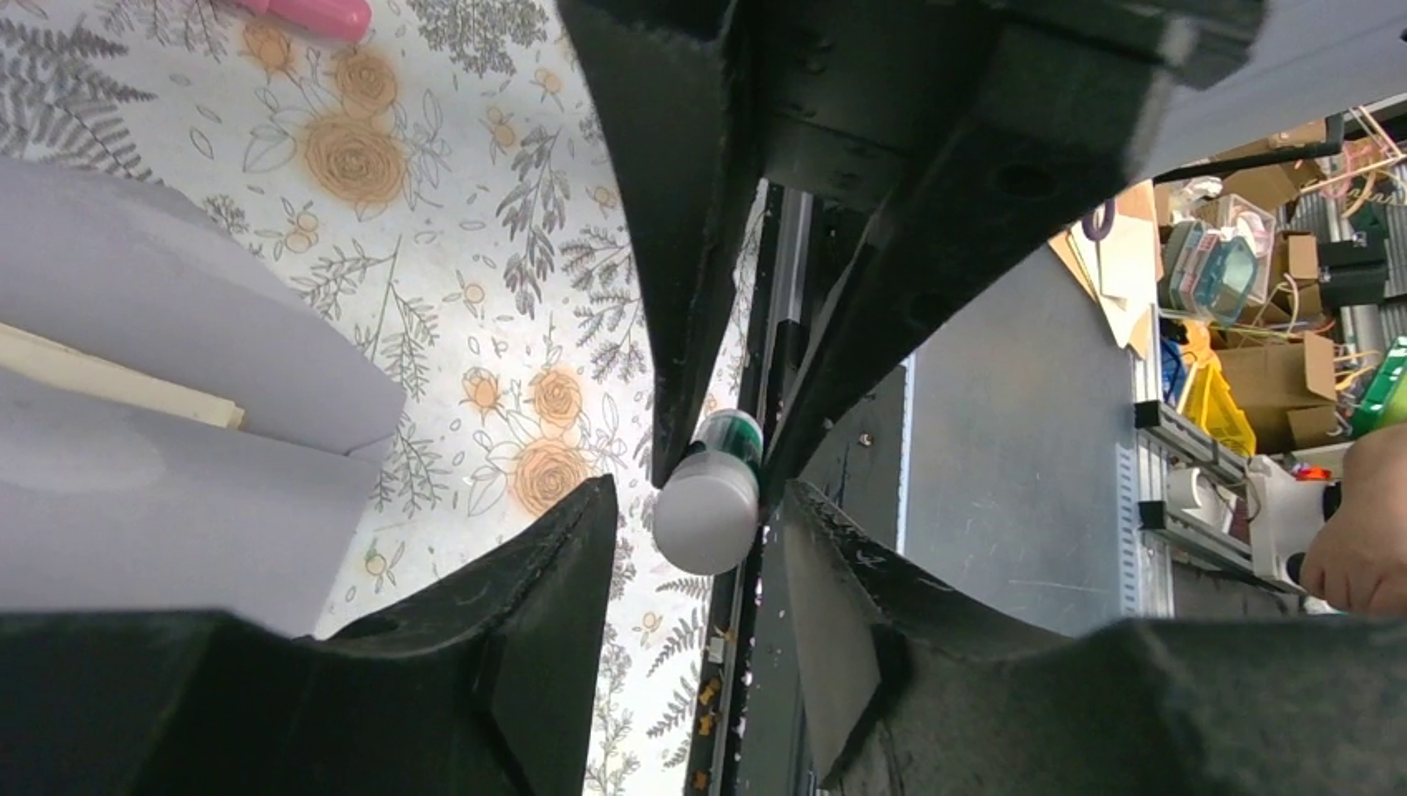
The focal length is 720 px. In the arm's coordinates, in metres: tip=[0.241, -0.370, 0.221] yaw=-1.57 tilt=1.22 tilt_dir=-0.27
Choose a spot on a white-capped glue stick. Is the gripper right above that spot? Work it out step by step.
White-capped glue stick: at (705, 506)
Spot straight below the gripper: (696, 495)
Offset right in the image: about -0.007 m
Offset up in the image: about -0.004 m
Image right, in the arm's axes = (cos(yaw), sin(yaw)) = (cos(-1.57), sin(-1.57)) = (0.001, -1.000)
Image up, in the arm's axes = (-sin(yaw), cos(yaw)) = (1.000, 0.001)
Move = offset right * image right + offset up * image up = -0.007 * (0.001, -1.000) + (-0.004) * (1.000, 0.001) = (-0.004, 0.007) m
Goal = tip + move = (0.241, -0.370) + (-0.004, 0.007) = (0.237, -0.363) m
Length of the move = sqrt((-0.004)^2 + 0.007^2) = 0.008 m
Lined up (within 0.02 m)? 0.008 < 0.02, so yes
